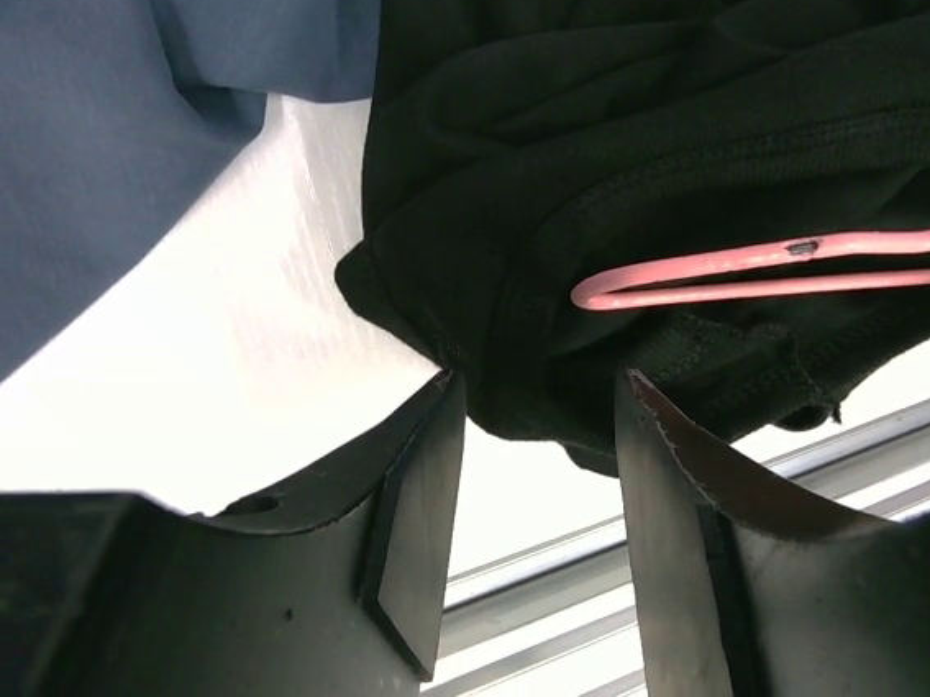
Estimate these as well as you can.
- From the tips of the fingers, how far is it to the black fabric at pixel <602, 94> in millimetres?
- About 68 mm.
